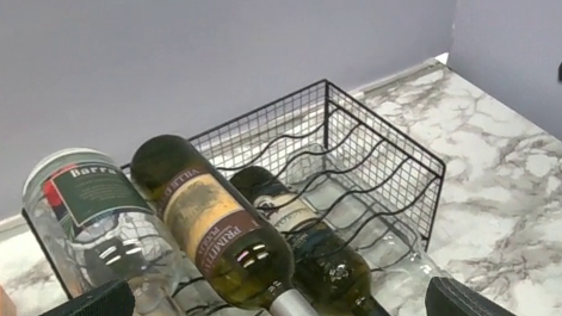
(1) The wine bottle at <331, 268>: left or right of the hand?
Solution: right
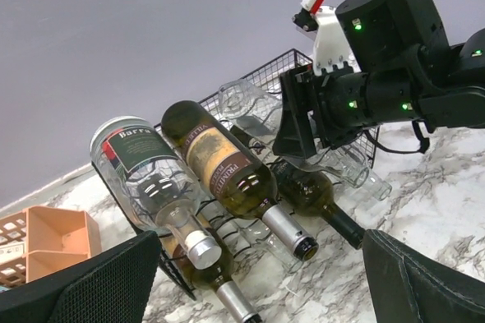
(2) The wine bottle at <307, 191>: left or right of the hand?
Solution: right
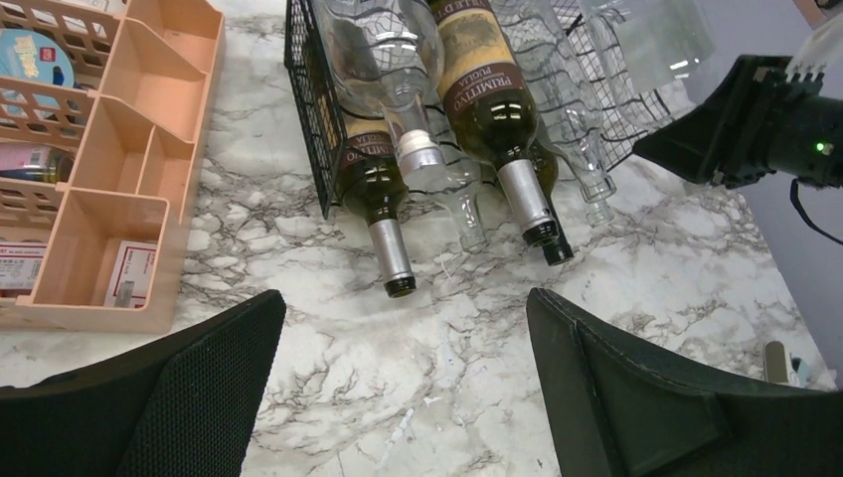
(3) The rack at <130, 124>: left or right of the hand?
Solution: left
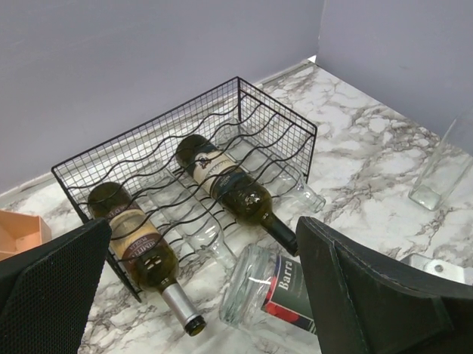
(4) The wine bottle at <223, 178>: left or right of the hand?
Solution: right
